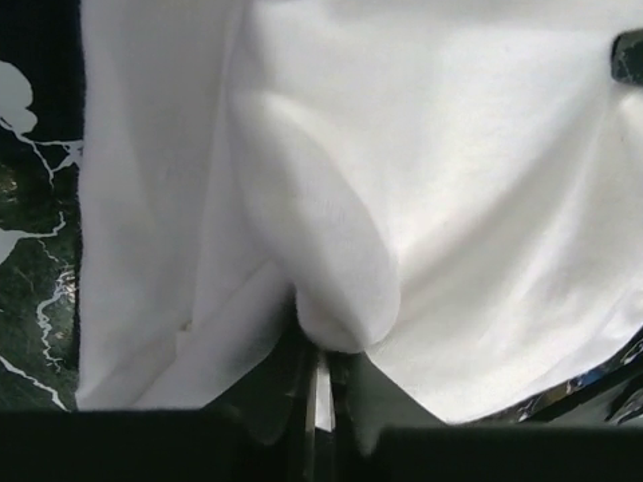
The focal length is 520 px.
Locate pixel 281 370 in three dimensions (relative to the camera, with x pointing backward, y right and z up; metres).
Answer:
(-0.099, -0.007, -0.025)

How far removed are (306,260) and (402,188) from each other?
31mm

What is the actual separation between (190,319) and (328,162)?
2.17 inches

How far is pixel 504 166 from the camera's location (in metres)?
0.129

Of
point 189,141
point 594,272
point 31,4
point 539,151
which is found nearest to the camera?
point 31,4

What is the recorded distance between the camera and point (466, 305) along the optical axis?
0.474 ft

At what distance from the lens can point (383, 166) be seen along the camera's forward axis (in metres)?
0.114

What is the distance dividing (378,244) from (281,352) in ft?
0.102

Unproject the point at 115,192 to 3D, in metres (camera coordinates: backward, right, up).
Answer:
(-0.105, -0.041, 0.010)

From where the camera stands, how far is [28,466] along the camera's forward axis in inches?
1.25

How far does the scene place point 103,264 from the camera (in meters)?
0.114

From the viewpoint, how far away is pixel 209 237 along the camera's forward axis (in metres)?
0.116

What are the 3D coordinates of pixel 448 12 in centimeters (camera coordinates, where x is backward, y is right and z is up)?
(-9.7, 2.3, 4.2)

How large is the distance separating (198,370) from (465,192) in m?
0.078

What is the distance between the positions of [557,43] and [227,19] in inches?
2.72

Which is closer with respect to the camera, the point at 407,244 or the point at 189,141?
the point at 189,141

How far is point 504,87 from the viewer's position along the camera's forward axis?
0.114 meters

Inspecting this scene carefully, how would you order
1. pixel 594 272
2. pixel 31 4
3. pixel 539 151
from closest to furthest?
pixel 31 4, pixel 539 151, pixel 594 272

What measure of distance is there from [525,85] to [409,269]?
5.2 cm

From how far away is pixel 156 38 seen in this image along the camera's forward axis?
0.291ft

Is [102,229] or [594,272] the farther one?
[594,272]

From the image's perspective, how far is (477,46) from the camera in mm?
105
